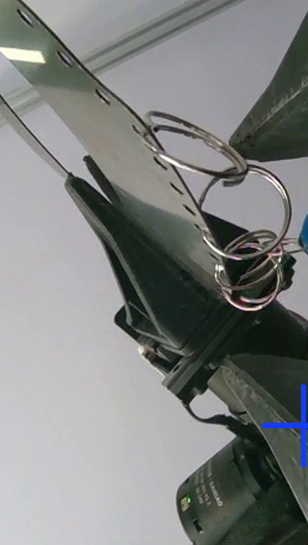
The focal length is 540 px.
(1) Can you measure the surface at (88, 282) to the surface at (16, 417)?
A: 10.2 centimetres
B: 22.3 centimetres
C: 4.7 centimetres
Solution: B
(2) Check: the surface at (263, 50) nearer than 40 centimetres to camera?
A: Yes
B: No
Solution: B
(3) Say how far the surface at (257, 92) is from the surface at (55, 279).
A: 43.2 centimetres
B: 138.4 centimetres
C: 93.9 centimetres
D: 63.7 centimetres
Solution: A
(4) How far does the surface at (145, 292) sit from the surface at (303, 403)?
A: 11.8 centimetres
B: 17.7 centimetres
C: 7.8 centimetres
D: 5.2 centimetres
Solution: A
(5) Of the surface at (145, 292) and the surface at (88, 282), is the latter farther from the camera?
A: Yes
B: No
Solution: A
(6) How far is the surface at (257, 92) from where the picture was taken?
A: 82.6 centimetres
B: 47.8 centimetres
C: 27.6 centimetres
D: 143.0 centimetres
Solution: A
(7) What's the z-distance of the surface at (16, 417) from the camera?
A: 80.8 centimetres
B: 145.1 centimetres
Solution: A
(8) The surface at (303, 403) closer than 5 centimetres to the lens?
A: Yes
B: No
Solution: B
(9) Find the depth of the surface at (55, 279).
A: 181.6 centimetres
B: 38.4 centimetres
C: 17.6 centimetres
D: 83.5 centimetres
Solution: D
